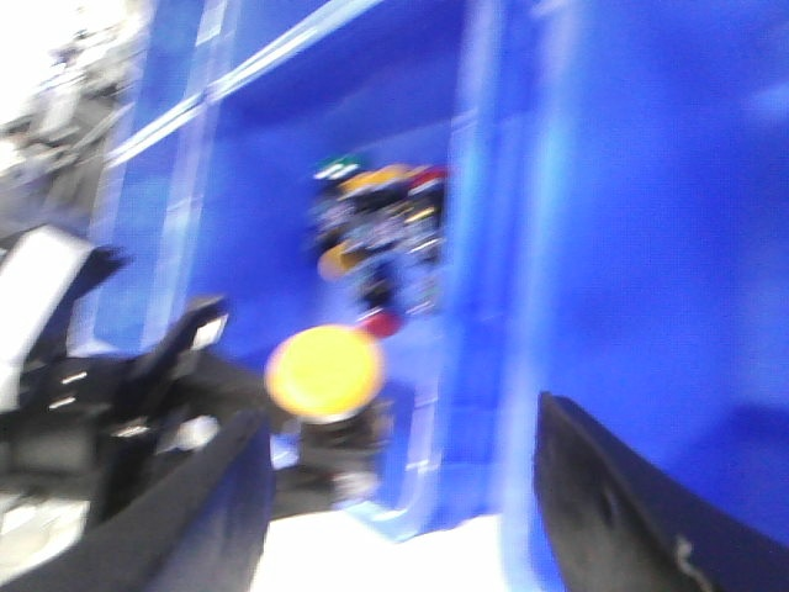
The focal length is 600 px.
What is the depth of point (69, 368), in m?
0.25
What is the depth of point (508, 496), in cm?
21.1
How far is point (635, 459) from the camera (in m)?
0.09
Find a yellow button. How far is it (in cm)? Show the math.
Position in the image: (324, 373)
Edge pixels: (324, 326), (324, 421)
Apparent size = 421 - 326 = 95 px
True size ~ 3.1 cm
Depth = focal length * true size / apparent size = 600 * 3.1 / 95 = 19.6 cm
